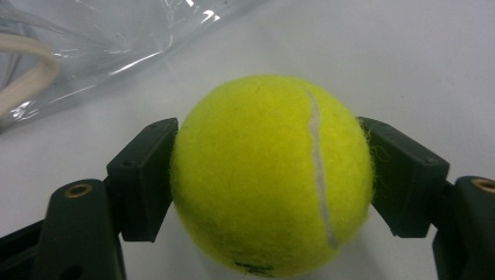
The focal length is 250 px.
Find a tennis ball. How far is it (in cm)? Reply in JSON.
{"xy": [272, 167], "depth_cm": 6.4}
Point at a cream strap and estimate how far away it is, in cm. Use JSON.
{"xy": [36, 78], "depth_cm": 12.3}
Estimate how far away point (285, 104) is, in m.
0.071
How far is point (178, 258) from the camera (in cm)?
11.4
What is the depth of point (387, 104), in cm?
13.3
